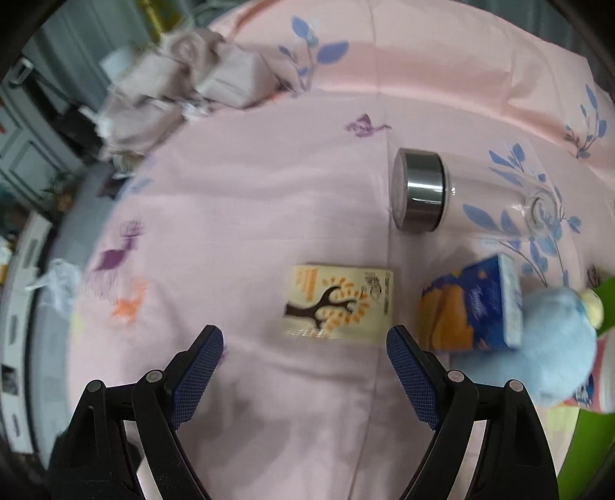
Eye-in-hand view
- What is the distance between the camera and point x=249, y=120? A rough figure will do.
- ~0.25 m.
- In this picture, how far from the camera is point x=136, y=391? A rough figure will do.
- ~0.05 m.
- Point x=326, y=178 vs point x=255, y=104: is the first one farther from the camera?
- No.
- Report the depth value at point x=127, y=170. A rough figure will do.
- ~0.27 m.
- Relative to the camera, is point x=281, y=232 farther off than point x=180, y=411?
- Yes.
